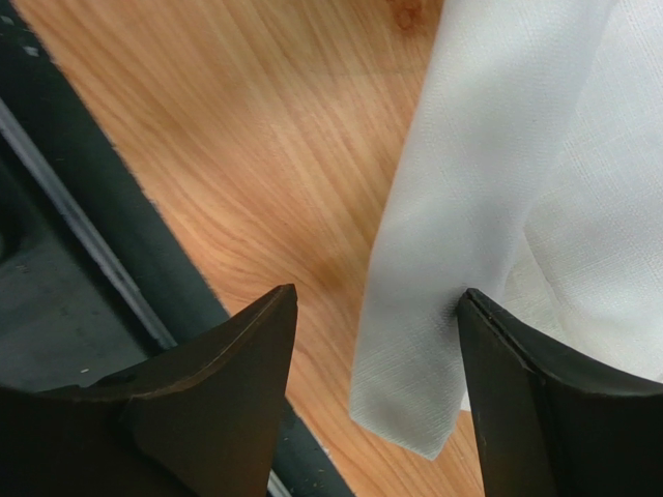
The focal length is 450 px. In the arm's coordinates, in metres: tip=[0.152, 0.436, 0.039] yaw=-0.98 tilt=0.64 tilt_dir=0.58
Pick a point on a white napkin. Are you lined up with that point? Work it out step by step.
White napkin: pixel (607, 196)
Spot straight below the gripper: (375, 291)
Offset right in the picture: about 0.087 m
Offset up in the picture: about 0.031 m
Picture right, in the arm's axes = (cos(yaw), sin(yaw)) = (cos(-0.98), sin(-0.98)) = (0.557, -0.830)
Picture up, in the arm's axes = (-sin(yaw), cos(yaw)) = (0.830, 0.557)
Move = offset right * picture right + offset up * picture up = 0.087 * (0.557, -0.830) + 0.031 * (0.830, 0.557) = (0.074, -0.055) m
Goal = tip + move = (0.152, 0.436) + (0.074, -0.055) = (0.226, 0.381) m
Length of the move = sqrt(0.074^2 + (-0.055)^2) = 0.092 m
Lined up (within 0.02 m)? 0.092 >= 0.02, so no
